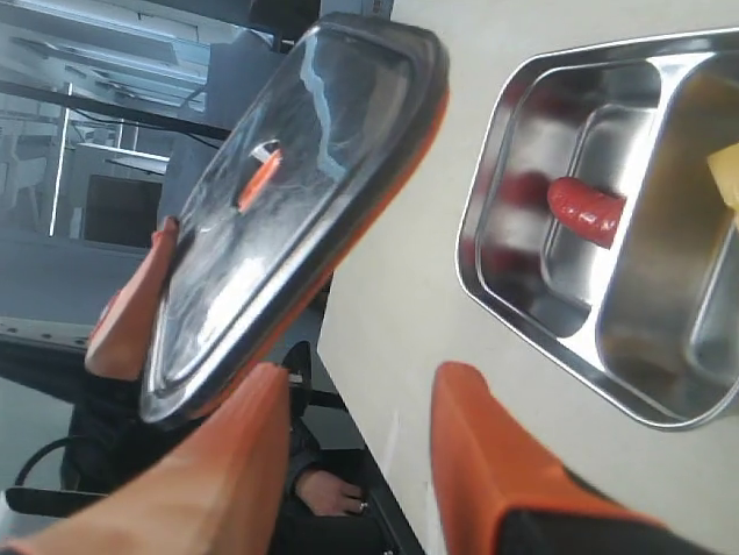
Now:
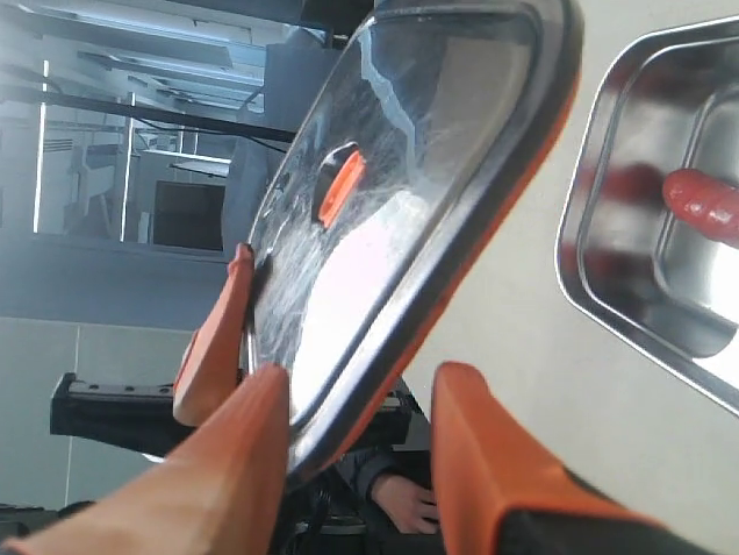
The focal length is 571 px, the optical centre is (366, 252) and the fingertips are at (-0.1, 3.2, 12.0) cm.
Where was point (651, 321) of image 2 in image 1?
[535, 311]
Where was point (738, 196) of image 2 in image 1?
[605, 201]
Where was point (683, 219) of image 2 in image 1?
[561, 220]
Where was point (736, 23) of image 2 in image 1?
[605, 50]
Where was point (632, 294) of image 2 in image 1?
[521, 287]
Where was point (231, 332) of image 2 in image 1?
[148, 297]
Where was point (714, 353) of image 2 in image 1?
[572, 334]
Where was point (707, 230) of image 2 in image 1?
[579, 230]
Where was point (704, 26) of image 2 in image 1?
[582, 50]
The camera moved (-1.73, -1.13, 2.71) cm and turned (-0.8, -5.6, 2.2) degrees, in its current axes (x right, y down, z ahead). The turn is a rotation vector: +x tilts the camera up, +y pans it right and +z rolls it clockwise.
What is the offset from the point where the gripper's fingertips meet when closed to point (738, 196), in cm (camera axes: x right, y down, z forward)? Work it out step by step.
Match in image 1: (605, 201)
Lens distortion: small
Corrected for the turn = (605, 201) rotated by (0.8, 5.6, -2.2) degrees = (672, 180)
Shift in x = 672 − 738 = -66 px
Pixels from centre = 672 − 366 = 306 px
Depth = (focal length × move right − pixels from centre × move ahead) ÷ shift = (571 × (-1.73) − 306 × 2.71) ÷ (-66) = (-987.83 − 829.26) ÷ (-66) = -1817.09 ÷ (-66) = 27.5 cm
Right of the camera ≈ 17.7 cm
Down from the camera ≈ -2.7 cm
Offset = (right, down, depth) − fingertips = (17.7, -2.7, 27.5) − (-0.1, 3.2, 12.0) = (17.8, -5.9, 15.5) cm
Would closing now pinch that exact spot? no
